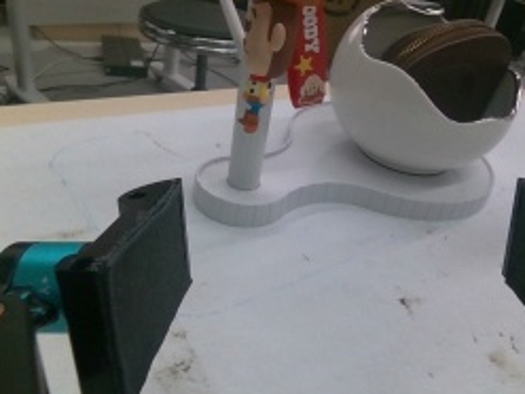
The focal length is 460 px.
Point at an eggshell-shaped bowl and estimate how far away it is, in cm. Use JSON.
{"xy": [399, 128], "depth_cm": 29.9}
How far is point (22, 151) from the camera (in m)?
0.285
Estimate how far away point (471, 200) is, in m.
0.326
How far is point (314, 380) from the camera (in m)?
0.191
